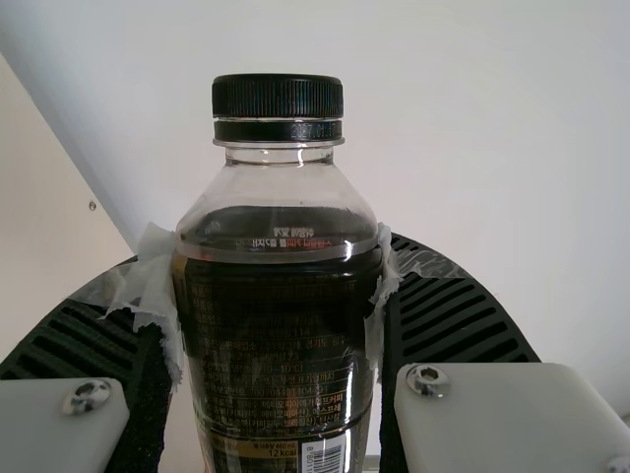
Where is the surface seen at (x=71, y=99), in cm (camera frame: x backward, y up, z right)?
(-53.6, 18.5, -34.4)

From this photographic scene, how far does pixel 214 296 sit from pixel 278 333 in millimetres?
18

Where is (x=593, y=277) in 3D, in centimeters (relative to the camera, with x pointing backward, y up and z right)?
(-73.7, -9.1, 53.9)

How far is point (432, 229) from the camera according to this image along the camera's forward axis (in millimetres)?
647

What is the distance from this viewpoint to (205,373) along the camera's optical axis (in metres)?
0.102

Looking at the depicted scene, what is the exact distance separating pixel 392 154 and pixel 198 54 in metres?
0.291

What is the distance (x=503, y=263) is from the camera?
2.320ft

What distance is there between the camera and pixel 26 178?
465 mm

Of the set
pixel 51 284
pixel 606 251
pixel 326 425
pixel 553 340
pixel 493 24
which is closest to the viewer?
pixel 326 425

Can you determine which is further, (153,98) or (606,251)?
(606,251)

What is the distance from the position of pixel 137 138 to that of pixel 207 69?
0.168 metres

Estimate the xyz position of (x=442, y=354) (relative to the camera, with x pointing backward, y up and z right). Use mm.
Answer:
(-79, -26, 26)

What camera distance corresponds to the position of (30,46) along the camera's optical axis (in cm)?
47.7

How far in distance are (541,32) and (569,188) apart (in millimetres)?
262

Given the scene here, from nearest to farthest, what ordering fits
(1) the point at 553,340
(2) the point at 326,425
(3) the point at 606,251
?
(2) the point at 326,425 < (3) the point at 606,251 < (1) the point at 553,340

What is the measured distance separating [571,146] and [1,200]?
0.737m

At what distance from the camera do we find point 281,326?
3.65 inches

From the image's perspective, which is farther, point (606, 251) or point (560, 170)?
point (606, 251)

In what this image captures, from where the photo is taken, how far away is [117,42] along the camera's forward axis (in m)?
0.475

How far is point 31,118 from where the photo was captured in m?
0.473

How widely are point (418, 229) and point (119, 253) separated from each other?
525 millimetres

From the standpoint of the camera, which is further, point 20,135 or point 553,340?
point 553,340

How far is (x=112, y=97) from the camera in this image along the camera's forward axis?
53.3cm
